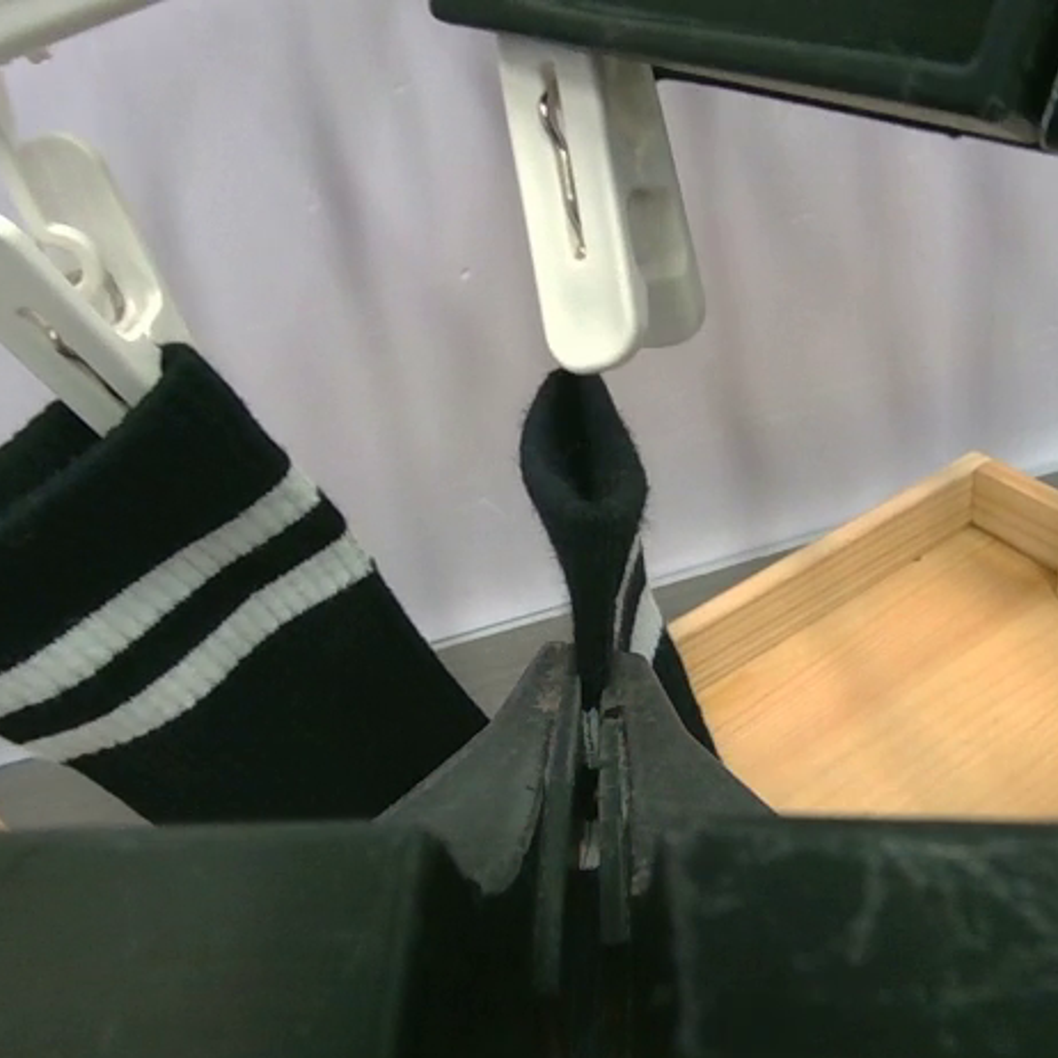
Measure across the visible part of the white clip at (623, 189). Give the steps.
True span ≈ 2.0 cm
Opposite edges: (525, 208), (676, 180)
Span in the image = √((676 - 525)² + (208 - 180)²) = 154 px
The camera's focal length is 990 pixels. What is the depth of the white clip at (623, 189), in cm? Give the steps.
Depth = focal length × true span / span in the image = 990 × 2.0 / 154 = 12.9 cm
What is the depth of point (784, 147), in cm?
55.5
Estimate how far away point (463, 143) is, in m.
0.517
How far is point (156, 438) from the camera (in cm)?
13.7
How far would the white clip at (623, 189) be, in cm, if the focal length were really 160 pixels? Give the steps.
Depth = focal length × true span / span in the image = 160 × 2.0 / 154 = 2.1 cm
